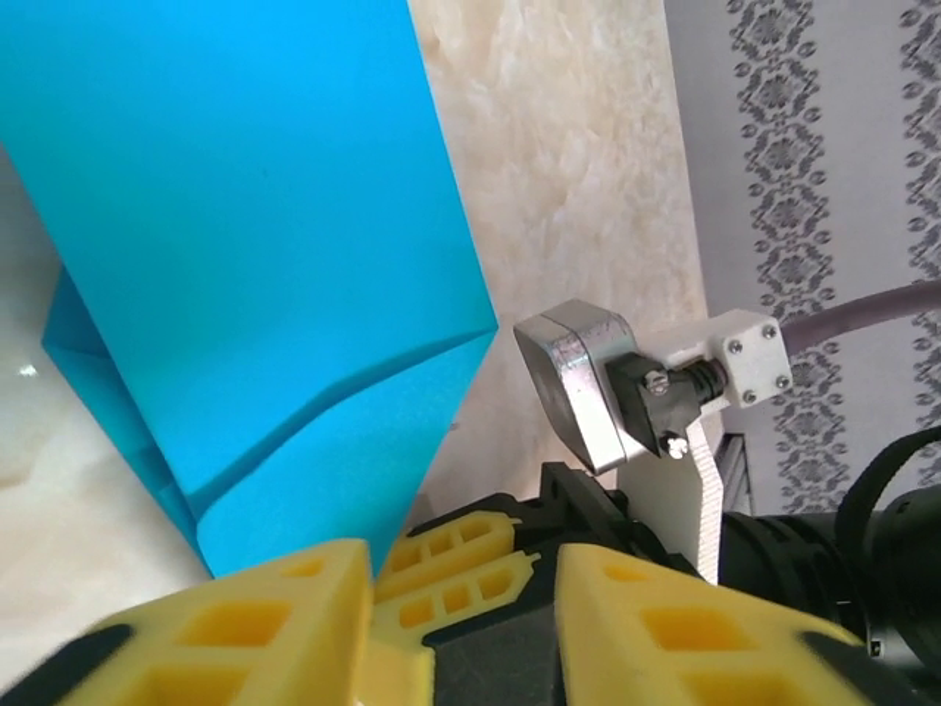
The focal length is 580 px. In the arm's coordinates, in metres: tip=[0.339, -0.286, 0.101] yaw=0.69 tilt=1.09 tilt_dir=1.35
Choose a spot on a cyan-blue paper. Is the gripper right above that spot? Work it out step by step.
Cyan-blue paper: pixel (272, 324)
Going straight down, the gripper lands at: (210, 525)
Error right in the picture ≈ 0.004 m
Error up in the picture ≈ 0.046 m
Picture right, in the arm's axes = (cos(yaw), sin(yaw)) = (cos(0.69), sin(0.69)) = (0.771, 0.637)
Picture up, in the arm's axes = (-sin(yaw), cos(yaw)) = (-0.637, 0.771)
Move = error right * picture right + error up * picture up = 0.004 * (0.771, 0.637) + 0.046 * (-0.637, 0.771) = (-0.026, 0.038) m
Target = tip + move = (0.339, -0.286) + (-0.026, 0.038) = (0.313, -0.248) m
Distance to move = sqrt((-0.026)^2 + 0.038^2) = 0.046 m
Lined up (within 0.02 m)? 0.046 >= 0.02, so no
